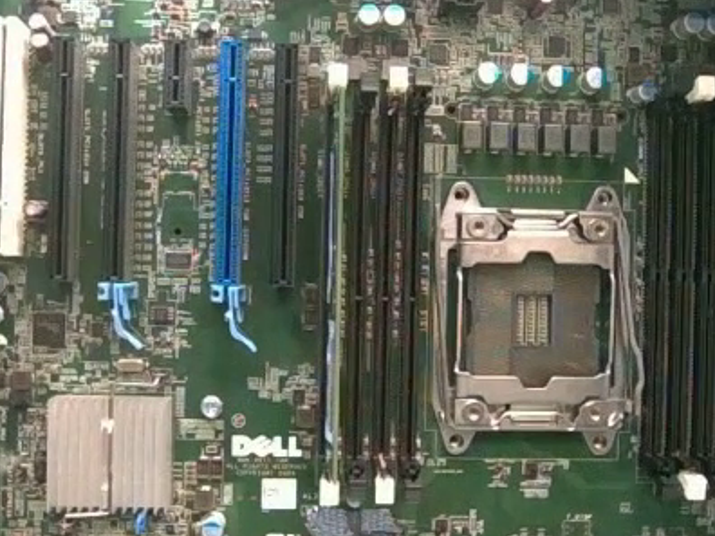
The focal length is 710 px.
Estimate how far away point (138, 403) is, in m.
0.262
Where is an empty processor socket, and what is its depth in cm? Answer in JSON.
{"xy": [529, 305], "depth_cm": 27.0}
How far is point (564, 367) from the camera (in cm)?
27.0
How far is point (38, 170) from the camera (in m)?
0.266
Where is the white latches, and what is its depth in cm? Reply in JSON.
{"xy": [331, 491], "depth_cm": 25.9}
